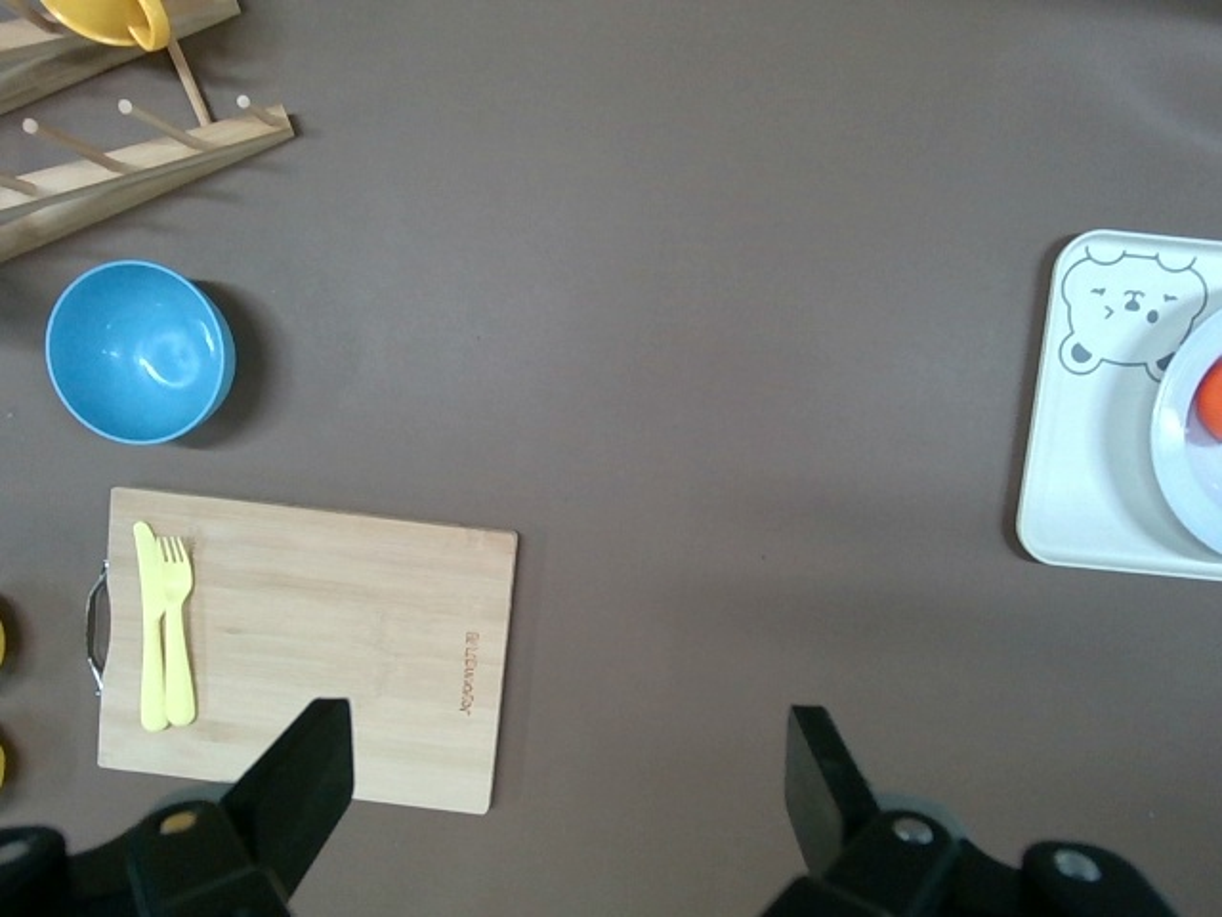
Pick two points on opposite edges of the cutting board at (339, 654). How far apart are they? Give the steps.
True span ≈ 32.3 cm
Opposite edges: (111, 628), (502, 673)
Span in pixels = sqrt((502 - 111)^2 + (673 - 628)^2) = 394 px
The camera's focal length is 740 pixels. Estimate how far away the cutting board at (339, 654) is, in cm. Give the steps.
Distance from the camera = focal length * true span / span in pixels = 740 * 32.3 / 394 = 60.7 cm
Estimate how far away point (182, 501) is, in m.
0.593
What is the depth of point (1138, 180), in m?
0.582
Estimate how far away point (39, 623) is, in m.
0.613
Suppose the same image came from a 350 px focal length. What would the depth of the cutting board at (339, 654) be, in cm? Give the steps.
Distance from the camera = focal length * true span / span in pixels = 350 * 32.3 / 394 = 28.7 cm
